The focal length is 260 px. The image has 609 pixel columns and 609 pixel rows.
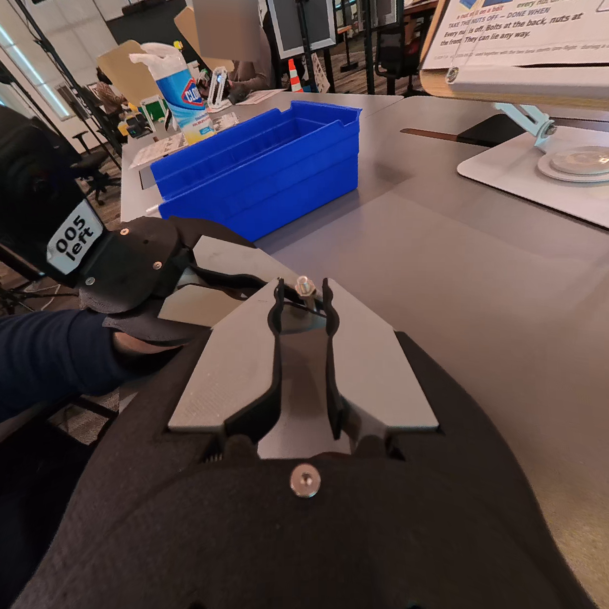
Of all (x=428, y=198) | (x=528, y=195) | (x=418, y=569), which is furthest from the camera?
(x=428, y=198)

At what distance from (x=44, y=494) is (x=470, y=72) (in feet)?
2.013

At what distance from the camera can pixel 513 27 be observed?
0.224 m

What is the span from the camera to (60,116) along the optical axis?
15.488ft

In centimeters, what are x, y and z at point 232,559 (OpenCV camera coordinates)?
(-1.1, 4.0, 4.0)

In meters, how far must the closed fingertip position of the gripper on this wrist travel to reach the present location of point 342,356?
0.076

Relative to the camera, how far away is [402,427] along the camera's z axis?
64 millimetres

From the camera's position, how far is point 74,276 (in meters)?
0.163

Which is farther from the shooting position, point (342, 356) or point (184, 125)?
point (184, 125)

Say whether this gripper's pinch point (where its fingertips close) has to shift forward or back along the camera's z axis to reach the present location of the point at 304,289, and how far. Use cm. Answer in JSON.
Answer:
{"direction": "back", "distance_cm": 2.1}

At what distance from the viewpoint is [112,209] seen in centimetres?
318.8

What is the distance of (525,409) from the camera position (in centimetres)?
16.4

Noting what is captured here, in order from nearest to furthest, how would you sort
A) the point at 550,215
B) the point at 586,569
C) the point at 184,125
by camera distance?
the point at 586,569, the point at 550,215, the point at 184,125

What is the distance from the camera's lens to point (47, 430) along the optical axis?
1.305ft

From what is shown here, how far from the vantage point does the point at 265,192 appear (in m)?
0.336

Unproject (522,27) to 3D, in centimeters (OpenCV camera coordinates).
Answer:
(18.7, -23.7, 21.9)

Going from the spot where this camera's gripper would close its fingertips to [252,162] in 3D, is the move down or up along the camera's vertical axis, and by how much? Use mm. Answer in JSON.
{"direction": "up", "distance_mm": 153}

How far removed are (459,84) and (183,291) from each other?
0.325 metres

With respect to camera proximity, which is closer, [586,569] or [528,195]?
[586,569]

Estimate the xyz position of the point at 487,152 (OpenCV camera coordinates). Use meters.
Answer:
(0.265, -0.221, 0.370)

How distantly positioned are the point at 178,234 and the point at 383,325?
0.490 ft

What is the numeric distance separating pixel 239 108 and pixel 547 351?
141.6 centimetres

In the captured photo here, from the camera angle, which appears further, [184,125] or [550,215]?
[184,125]

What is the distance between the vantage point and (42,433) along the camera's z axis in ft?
1.271

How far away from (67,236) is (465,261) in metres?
0.315

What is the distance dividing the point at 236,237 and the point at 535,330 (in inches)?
9.18

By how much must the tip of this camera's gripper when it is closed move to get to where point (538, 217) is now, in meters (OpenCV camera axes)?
(0.247, -0.078, 0.116)
